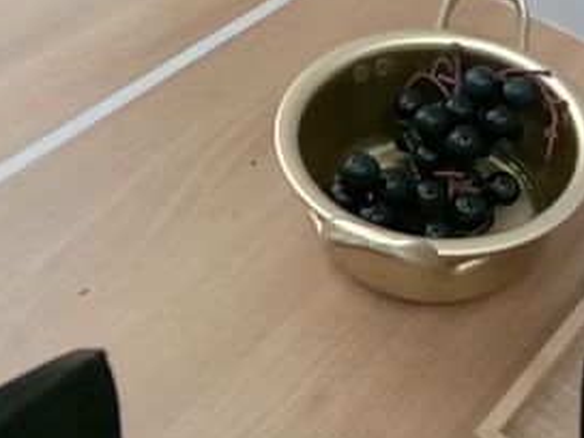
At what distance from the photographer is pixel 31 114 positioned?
1.811 feet

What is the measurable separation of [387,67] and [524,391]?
0.20 m

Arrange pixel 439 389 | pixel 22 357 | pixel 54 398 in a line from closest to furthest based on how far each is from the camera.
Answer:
pixel 54 398, pixel 439 389, pixel 22 357

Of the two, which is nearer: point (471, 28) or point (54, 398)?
point (54, 398)

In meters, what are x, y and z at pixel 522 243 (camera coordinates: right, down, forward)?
(0.104, 0.012, 0.368)

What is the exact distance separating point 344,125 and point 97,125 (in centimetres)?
16.4

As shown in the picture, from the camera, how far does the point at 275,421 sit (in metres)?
0.40

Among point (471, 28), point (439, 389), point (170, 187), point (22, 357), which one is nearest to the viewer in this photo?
point (439, 389)

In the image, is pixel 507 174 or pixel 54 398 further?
pixel 507 174

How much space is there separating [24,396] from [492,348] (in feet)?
1.11

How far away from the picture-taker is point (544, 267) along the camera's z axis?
1.453ft

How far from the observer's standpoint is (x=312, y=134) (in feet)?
1.46

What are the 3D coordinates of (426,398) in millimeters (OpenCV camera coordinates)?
(65, 86, 399)

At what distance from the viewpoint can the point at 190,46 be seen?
59.0cm

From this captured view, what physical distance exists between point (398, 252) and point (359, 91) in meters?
0.15

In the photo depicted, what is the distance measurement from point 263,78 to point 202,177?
94mm

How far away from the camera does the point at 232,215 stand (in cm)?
48.4

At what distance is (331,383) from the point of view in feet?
1.34

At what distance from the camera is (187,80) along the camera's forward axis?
1.856 ft

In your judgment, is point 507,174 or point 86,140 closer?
point 507,174

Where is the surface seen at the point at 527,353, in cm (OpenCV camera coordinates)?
(11.8, 6.8, 40.9)

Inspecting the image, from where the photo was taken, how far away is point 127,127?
539 millimetres

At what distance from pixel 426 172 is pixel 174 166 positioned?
0.16m
